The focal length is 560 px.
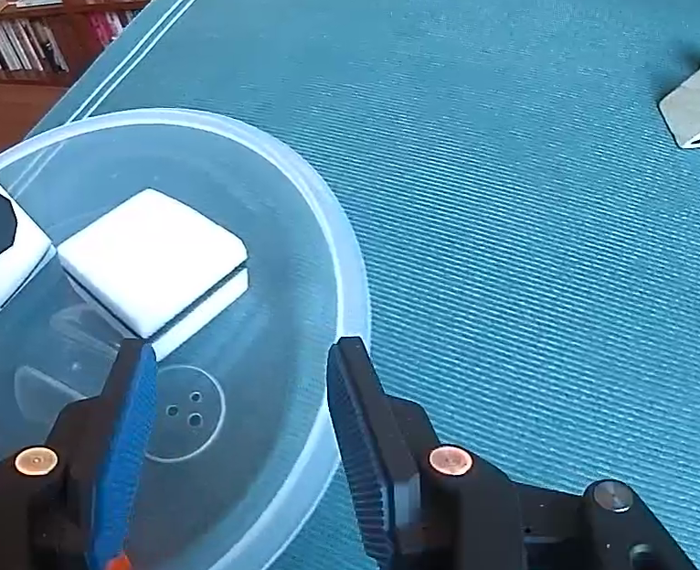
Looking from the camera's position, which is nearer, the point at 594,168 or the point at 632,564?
the point at 632,564

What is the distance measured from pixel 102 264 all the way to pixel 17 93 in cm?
191.9

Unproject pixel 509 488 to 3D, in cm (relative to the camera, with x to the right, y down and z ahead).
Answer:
(2.5, 3.0, 7.8)

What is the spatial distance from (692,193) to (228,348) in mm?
198

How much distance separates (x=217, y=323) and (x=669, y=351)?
162 millimetres

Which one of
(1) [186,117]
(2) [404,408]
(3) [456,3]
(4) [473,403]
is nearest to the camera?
(2) [404,408]

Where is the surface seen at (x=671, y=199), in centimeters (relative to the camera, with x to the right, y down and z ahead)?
(13.6, -3.0, 20.5)

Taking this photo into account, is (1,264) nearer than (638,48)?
Yes

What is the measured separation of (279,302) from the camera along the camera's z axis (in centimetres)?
19.4

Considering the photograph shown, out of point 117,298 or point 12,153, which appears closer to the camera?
point 117,298

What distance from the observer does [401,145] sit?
0.788 feet

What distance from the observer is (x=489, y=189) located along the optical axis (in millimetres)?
220

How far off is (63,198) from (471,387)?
0.195 meters

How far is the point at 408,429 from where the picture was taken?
92mm

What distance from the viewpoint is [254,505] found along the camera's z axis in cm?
14.3

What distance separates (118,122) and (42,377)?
11.5 cm

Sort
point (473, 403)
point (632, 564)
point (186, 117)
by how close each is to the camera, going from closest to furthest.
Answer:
point (632, 564)
point (473, 403)
point (186, 117)

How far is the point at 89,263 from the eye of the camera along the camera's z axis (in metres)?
0.181

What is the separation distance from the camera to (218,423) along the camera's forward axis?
0.580 feet

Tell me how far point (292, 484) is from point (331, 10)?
0.280 m

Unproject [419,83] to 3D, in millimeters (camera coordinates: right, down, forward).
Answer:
(37, -97, 262)

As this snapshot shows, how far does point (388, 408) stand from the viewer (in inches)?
3.79

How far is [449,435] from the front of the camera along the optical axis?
170 millimetres
